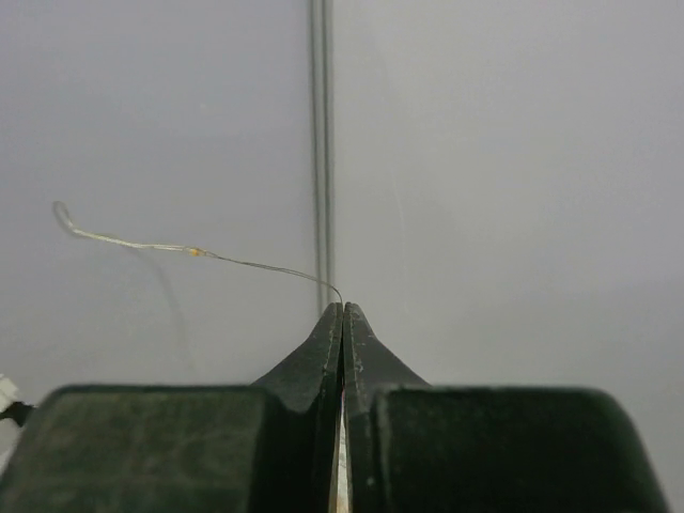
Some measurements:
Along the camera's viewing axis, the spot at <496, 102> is 0.507m out.
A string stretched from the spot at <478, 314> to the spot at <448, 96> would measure 0.314m.
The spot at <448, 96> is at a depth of 0.557m.
